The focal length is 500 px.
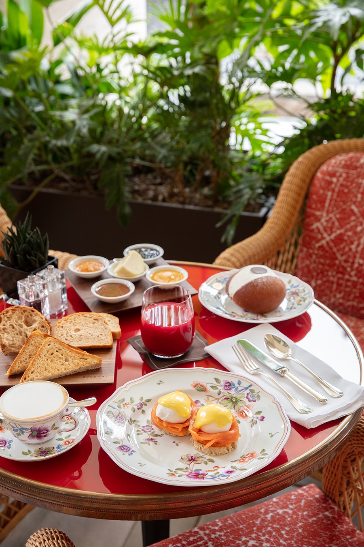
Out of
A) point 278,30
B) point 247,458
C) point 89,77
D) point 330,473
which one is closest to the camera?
point 247,458

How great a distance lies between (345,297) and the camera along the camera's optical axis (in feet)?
6.23

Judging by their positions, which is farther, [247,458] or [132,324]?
[132,324]

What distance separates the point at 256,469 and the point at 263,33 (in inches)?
83.6

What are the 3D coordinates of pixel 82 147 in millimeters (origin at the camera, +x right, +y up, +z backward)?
(-601, 759, -3014)

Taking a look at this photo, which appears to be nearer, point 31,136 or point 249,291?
point 249,291

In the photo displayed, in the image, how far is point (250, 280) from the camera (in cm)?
128

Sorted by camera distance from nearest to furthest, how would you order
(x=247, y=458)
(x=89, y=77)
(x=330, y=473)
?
1. (x=247, y=458)
2. (x=330, y=473)
3. (x=89, y=77)

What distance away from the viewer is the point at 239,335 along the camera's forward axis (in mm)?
1171

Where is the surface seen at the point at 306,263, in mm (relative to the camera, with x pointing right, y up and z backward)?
(491, 39, -1974)

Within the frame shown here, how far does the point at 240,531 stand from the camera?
3.39ft

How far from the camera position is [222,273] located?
4.78 feet

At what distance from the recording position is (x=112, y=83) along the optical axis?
337 centimetres

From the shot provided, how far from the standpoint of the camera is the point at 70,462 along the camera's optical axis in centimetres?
83

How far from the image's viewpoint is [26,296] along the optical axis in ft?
4.02

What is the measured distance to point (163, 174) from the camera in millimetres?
3084

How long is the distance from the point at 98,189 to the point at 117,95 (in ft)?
2.28

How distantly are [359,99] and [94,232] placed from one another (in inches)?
65.0

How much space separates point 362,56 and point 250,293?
1551 millimetres

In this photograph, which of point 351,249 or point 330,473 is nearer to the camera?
point 330,473

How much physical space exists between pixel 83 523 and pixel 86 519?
0.02 m

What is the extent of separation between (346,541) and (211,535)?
27 cm

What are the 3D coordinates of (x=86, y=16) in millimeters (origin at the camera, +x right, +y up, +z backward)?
(-827, 2225, -4344)
